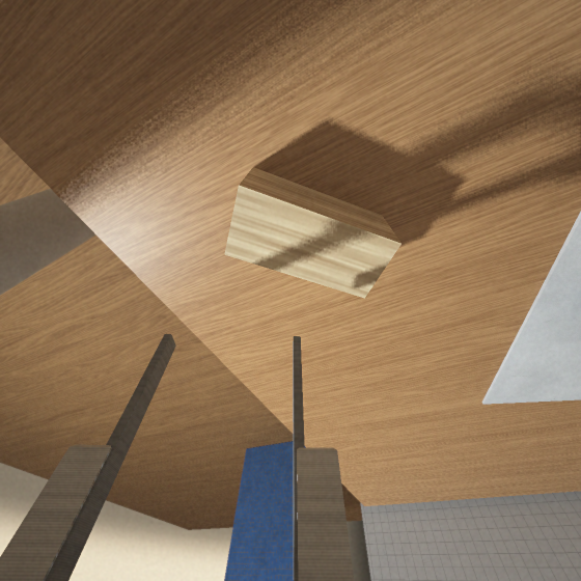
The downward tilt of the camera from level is 53°.
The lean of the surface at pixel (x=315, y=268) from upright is 90°.
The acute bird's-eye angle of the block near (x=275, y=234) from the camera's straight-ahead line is 75°.
